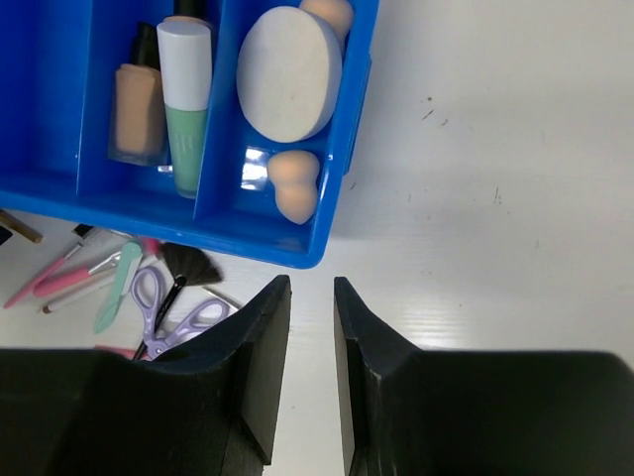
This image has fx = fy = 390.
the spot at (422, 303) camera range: 0.334 metres
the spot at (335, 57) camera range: 0.245 metres
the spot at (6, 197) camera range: 0.245 metres
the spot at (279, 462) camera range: 0.372 metres
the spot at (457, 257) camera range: 0.324 metres
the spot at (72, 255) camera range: 0.337 metres
